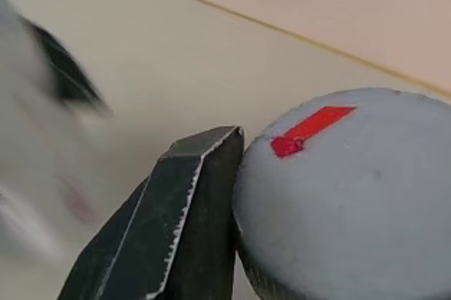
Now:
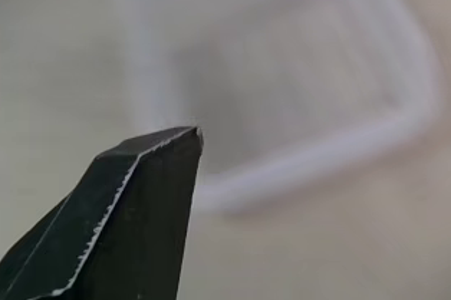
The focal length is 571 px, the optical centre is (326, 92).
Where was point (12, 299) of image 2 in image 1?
on the gripper
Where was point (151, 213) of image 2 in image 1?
on the gripper
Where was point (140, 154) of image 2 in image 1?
on the gripper
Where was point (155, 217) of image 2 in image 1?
on the gripper
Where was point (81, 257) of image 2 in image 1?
on the gripper
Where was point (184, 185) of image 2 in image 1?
on the gripper
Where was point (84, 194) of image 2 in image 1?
on the gripper
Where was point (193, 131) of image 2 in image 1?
on the gripper
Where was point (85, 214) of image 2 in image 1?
on the gripper
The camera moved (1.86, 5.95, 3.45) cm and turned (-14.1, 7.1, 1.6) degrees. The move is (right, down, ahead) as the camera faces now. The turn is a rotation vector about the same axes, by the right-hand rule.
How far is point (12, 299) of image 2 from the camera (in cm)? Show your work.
Match in image 1: it moves with the camera, so can't triangulate
Depth: about 5.8 cm
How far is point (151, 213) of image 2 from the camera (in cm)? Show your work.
Match in image 1: it moves with the camera, so can't triangulate
Depth: about 7.8 cm
